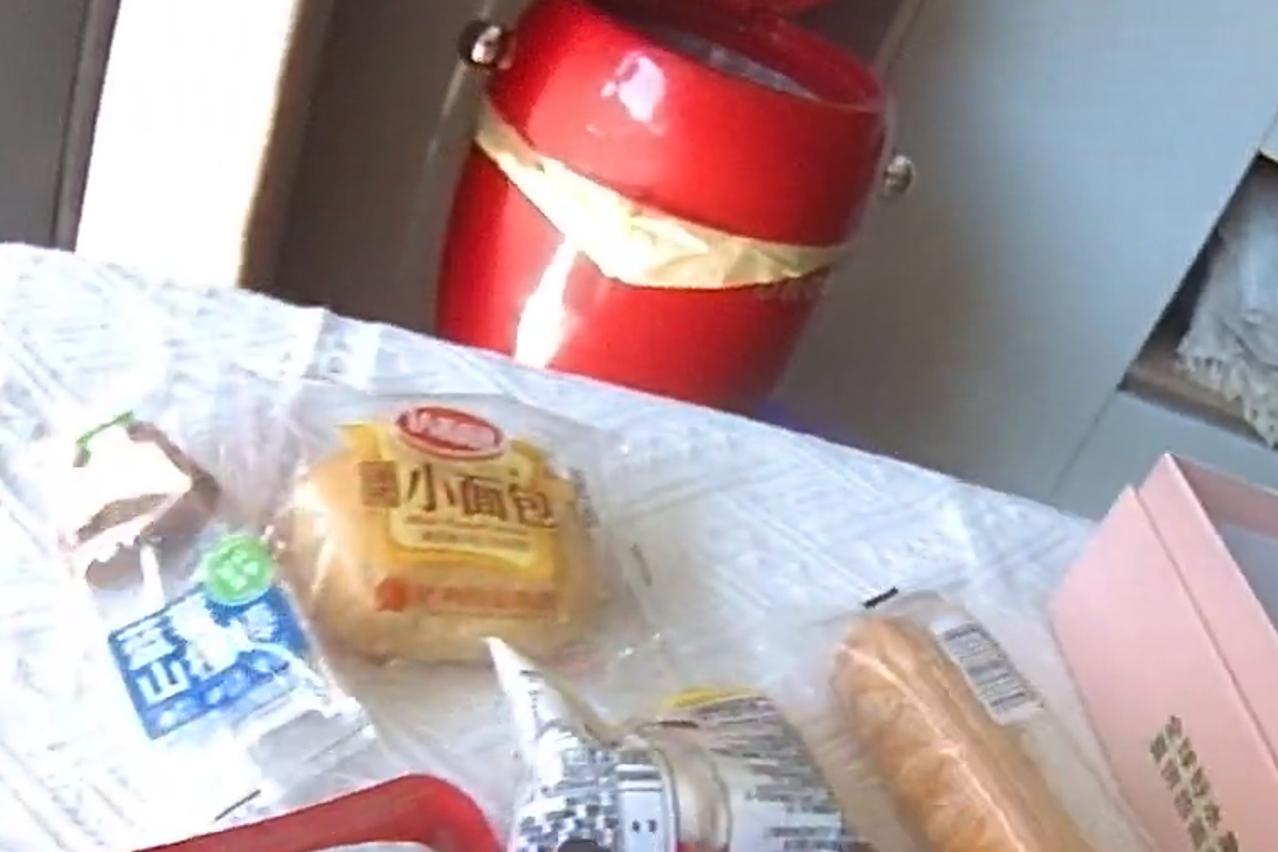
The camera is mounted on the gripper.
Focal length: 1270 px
Please state which is bigger in real life, the bread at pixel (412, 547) or the blue label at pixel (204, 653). Answer: the bread
left or right: which way does the bread go to reach the blue label? Answer: left
Someone wants to drag the bread to the red bin at pixel (673, 167). Do they drag it right or left in the picture? Answer: right
As the frame is displayed, does the red bin at pixel (673, 167) sit down or up from the bread? Answer: up
Does sliding the blue label across to the red bin at pixel (673, 167) bring it closer to the camera or take it farther from the camera? Answer: farther
